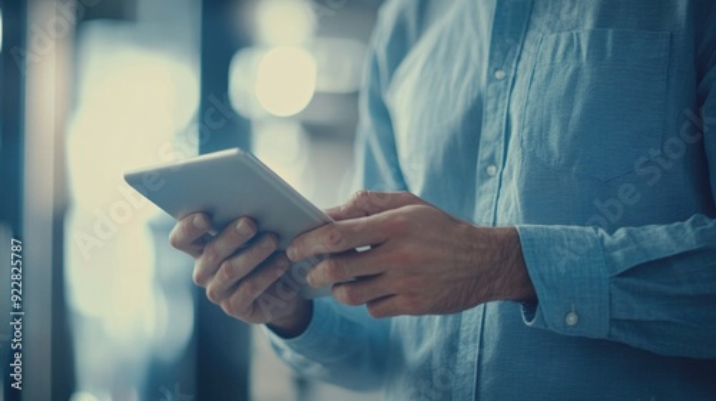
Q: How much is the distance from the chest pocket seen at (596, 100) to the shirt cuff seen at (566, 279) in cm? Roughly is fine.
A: 17
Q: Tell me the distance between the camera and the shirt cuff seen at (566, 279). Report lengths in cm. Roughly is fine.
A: 80
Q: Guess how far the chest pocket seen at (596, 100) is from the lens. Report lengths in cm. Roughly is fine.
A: 87
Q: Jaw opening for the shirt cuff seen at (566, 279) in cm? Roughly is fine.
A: 7
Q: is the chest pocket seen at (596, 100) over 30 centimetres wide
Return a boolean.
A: False
